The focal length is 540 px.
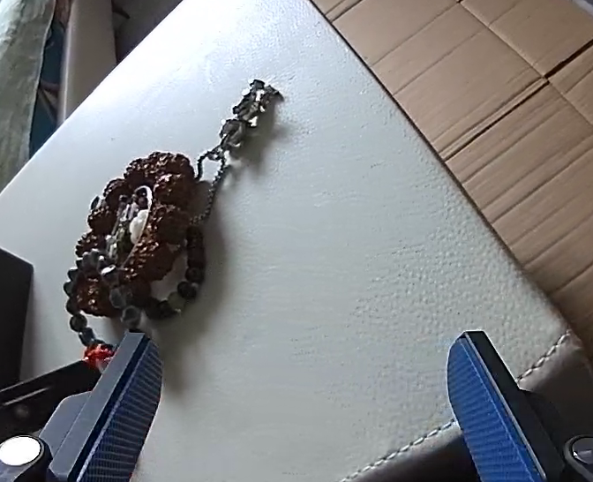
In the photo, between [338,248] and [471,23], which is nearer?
[338,248]

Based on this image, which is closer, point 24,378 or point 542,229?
point 24,378

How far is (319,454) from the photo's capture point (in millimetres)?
165

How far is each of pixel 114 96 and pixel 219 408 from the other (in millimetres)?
270

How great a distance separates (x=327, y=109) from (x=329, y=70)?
0.024 meters

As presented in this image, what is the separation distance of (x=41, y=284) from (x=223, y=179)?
6.49 inches

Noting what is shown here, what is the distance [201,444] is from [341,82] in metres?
0.162

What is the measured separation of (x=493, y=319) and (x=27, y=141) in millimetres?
789

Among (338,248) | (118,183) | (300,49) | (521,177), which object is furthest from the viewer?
(521,177)

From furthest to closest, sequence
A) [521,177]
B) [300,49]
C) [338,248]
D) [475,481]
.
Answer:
[521,177] > [300,49] > [338,248] > [475,481]

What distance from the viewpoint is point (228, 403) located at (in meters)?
0.198

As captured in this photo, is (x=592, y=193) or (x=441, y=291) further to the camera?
(x=592, y=193)

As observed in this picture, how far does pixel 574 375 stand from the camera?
134 mm

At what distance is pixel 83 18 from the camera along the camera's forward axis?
1250mm

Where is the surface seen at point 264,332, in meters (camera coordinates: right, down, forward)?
(-0.012, 0.034, 0.203)

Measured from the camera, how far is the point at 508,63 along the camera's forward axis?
71.9cm

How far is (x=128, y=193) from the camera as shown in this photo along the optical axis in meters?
0.287

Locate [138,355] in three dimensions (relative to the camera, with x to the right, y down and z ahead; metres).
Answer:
(-0.031, 0.023, 0.102)

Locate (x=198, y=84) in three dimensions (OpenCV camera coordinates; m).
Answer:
(-0.058, -0.092, 0.310)

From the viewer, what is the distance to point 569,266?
0.564 meters

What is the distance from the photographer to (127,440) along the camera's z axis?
0.088m

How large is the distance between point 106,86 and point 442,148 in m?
0.487

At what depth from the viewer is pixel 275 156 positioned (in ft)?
0.789
